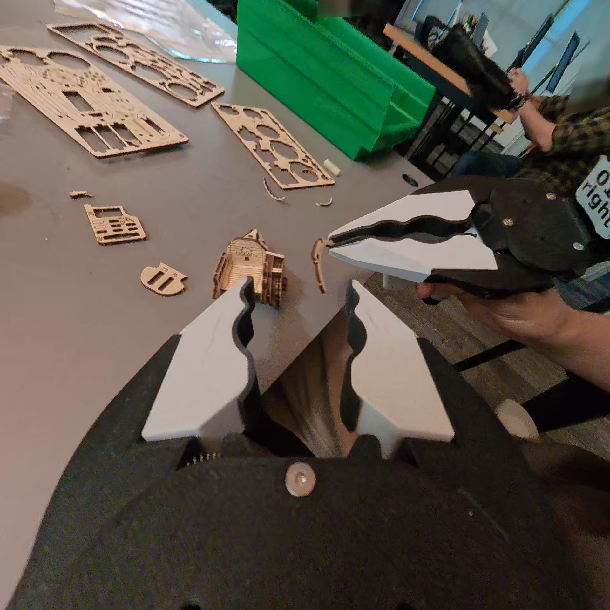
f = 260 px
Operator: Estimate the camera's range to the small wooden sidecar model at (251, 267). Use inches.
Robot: ~7.1 inches.
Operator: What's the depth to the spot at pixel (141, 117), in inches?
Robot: ~9.9 inches.
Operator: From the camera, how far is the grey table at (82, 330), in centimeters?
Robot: ~14.0 centimeters.
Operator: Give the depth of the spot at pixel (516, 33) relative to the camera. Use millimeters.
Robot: ~4480 millimeters.
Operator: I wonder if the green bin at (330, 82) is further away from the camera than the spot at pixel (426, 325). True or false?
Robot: False.
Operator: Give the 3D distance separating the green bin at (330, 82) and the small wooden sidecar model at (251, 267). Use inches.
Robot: ~13.4 inches.
